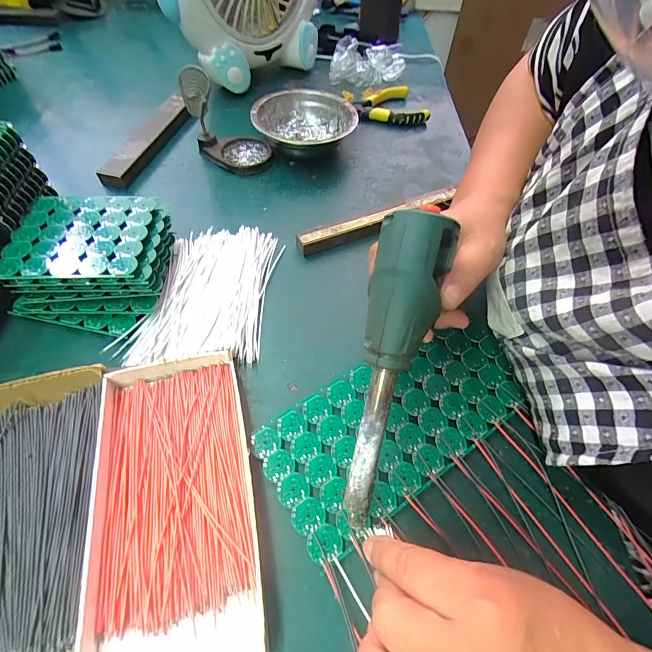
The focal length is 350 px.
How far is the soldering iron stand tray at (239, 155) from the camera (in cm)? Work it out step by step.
Edges: (199, 152), (272, 155)
True span ~ 8.8 cm
Apparent span = sqrt((272 - 199)**2 + (155 - 152)**2) = 73 px
Depth = focal length * true span / apparent span = 350 * 8.8 / 73 = 42.2 cm
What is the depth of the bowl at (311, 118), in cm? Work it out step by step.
Edges: (250, 121), (359, 121)
True span ~ 13.3 cm
Apparent span = 359 - 250 = 109 px
Depth = focal length * true span / apparent span = 350 * 13.3 / 109 = 42.7 cm
